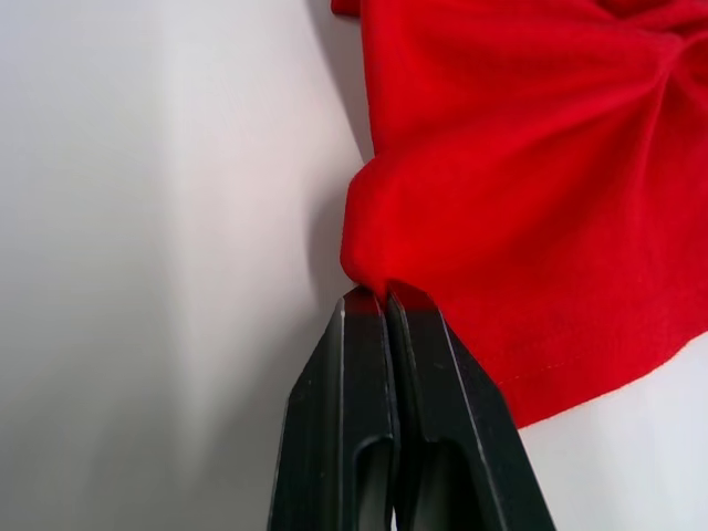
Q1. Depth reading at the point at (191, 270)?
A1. Approximately 9.3 centimeters

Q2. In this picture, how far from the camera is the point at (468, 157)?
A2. Approximately 10.6 centimeters

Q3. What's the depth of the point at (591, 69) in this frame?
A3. Approximately 13.4 centimeters

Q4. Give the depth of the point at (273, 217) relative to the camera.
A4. Approximately 10.2 centimeters

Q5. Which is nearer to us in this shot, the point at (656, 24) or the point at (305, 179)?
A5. The point at (305, 179)

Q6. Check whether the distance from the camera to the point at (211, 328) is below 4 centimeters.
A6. Nope

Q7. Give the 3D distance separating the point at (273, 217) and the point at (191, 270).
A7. Approximately 2.2 centimeters

